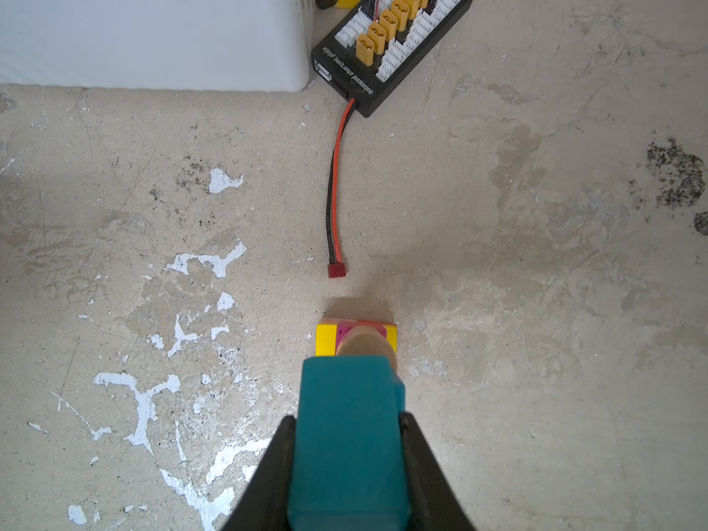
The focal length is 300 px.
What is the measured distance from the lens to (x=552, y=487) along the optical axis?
0.774 ft

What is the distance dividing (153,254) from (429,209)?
23.7 centimetres

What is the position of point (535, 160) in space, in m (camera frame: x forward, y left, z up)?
(0.261, -0.154, 0.084)

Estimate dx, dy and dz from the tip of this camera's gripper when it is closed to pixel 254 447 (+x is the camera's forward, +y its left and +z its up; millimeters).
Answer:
(140, 74, -85)

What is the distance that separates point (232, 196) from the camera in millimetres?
254

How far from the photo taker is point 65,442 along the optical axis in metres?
0.233

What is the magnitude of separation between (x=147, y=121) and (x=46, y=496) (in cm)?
30.0

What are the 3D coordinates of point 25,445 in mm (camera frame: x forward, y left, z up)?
(232, 266, -136)

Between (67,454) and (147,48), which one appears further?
(67,454)

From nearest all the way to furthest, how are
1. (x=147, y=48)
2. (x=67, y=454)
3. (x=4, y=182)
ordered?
(x=147, y=48)
(x=67, y=454)
(x=4, y=182)

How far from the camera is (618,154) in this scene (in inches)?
10.35

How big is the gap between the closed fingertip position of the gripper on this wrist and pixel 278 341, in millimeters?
160

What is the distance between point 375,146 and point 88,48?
223mm

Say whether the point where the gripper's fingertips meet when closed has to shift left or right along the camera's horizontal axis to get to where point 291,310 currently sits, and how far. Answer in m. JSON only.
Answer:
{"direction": "left", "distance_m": 0.047}

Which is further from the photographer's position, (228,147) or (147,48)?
(228,147)

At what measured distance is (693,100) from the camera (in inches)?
10.59

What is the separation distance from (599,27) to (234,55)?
1.041ft

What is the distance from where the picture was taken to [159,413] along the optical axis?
0.236m

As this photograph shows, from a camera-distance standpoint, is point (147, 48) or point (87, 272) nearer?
point (147, 48)

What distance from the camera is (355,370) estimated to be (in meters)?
0.094

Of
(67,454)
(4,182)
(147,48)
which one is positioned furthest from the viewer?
(4,182)

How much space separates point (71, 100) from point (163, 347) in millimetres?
229

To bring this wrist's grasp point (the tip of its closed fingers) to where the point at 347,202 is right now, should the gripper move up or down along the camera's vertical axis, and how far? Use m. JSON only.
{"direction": "up", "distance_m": 0.100}

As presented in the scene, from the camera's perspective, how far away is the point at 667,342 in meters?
0.248

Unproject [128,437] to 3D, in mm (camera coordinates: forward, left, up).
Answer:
(234, 181, -130)

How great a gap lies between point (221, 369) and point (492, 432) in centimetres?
22.0

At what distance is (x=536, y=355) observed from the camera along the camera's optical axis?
245mm
